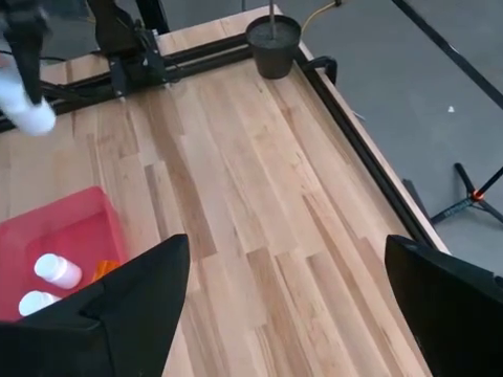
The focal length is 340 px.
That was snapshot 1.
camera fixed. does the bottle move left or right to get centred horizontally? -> Right
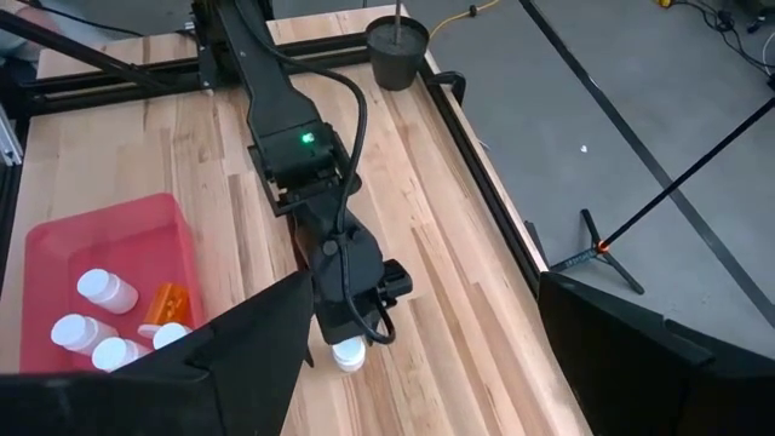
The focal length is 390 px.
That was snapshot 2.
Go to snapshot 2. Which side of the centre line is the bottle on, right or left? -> Left
